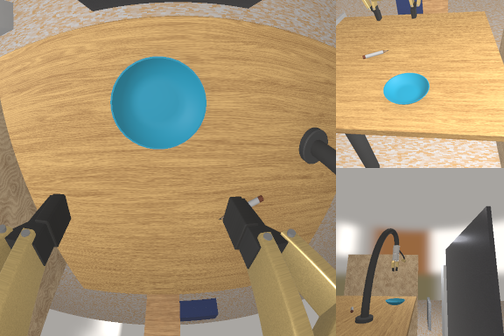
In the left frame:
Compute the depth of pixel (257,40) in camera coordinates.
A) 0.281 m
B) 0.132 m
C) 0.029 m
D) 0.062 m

A

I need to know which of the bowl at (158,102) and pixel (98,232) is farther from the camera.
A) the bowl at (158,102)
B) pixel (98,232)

B

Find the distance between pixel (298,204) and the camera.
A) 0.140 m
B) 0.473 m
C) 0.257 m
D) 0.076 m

B

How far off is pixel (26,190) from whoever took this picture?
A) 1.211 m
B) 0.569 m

B

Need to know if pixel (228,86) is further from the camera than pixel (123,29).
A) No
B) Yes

B

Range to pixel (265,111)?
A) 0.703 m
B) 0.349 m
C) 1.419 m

B

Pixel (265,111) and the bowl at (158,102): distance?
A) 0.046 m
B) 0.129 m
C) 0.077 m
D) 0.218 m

D

